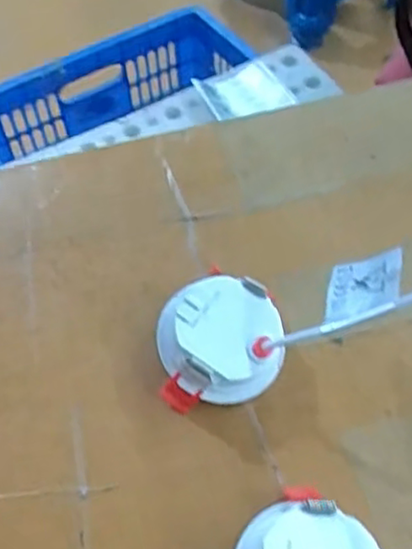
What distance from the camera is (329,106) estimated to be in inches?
19.14

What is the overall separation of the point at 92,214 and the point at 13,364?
11.2 centimetres

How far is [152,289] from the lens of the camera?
1.361ft

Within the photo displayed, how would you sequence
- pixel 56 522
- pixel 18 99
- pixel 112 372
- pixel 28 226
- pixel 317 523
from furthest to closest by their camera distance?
pixel 18 99 → pixel 28 226 → pixel 112 372 → pixel 56 522 → pixel 317 523

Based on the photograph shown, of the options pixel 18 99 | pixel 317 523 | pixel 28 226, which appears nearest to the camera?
pixel 317 523

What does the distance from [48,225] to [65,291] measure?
0.053 m

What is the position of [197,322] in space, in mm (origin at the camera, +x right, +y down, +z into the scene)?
(-5, 26, 365)

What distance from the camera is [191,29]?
1210 millimetres

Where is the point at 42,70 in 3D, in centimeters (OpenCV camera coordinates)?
(-27.3, -34.1, 110.7)

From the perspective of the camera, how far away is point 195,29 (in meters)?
1.212

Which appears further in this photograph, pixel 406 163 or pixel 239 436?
pixel 406 163

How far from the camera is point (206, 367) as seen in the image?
1.157ft

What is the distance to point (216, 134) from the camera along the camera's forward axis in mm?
482

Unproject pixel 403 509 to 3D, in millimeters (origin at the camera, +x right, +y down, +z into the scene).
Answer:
(99, 118, 338)

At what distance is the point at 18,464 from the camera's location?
35.6 cm

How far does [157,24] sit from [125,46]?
2.77 inches

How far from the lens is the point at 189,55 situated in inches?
49.31

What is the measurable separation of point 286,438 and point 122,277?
142 millimetres

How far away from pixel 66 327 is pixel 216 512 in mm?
142

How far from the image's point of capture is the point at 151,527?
337 mm

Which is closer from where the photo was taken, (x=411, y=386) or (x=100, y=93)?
(x=411, y=386)

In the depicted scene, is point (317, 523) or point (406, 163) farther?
point (406, 163)

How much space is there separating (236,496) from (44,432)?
0.359 ft
